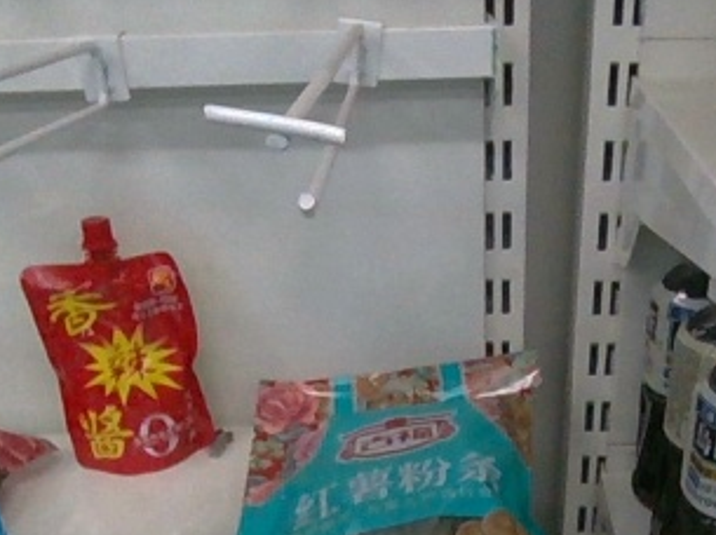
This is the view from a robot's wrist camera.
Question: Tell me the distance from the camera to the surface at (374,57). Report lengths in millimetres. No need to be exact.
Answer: 575 millimetres

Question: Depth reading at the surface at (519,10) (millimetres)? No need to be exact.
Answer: 598 millimetres

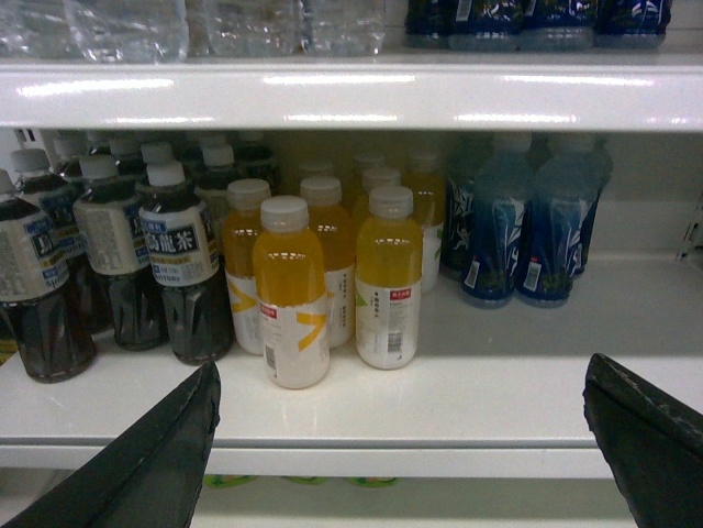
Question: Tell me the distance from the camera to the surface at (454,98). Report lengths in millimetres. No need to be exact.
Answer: 232 millimetres

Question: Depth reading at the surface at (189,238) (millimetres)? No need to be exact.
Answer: 399 millimetres

